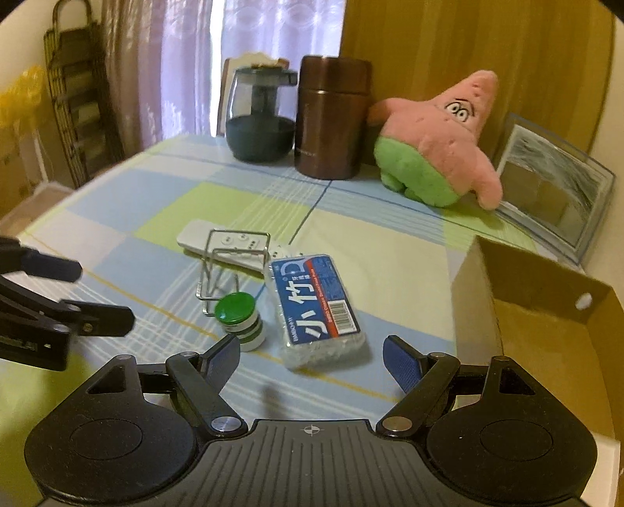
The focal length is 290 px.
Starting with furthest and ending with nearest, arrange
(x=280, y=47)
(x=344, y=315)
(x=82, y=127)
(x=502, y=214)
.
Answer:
(x=82, y=127) → (x=280, y=47) → (x=502, y=214) → (x=344, y=315)

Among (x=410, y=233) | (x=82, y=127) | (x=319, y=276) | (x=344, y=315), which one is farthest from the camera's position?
(x=82, y=127)

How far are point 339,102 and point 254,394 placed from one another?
37.6 cm

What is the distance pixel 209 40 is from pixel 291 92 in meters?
1.177

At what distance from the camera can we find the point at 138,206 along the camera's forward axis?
1.093 feet

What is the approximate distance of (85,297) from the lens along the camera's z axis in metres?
0.213

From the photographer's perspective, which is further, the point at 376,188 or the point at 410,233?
the point at 376,188

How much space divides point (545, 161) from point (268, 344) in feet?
1.580

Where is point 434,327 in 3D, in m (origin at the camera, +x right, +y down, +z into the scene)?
(0.106, 0.050, 0.233)

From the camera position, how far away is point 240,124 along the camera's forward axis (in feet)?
1.420

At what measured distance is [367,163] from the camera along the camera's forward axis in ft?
1.579

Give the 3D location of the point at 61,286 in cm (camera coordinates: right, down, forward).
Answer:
(-25.6, 1.7, 21.7)

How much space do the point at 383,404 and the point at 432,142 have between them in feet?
1.038

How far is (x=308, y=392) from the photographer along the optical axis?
0.599 ft

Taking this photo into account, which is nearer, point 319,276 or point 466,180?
point 319,276

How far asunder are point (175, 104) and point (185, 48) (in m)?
0.346

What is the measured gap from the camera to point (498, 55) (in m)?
0.302

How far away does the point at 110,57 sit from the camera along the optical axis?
1194 mm

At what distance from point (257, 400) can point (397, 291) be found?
160 millimetres

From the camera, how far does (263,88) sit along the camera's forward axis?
0.395 m

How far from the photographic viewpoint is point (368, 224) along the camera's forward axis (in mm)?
348

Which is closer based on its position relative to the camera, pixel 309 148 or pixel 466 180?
pixel 466 180

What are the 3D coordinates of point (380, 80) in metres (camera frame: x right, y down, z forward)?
(0.113, -0.313, 0.400)
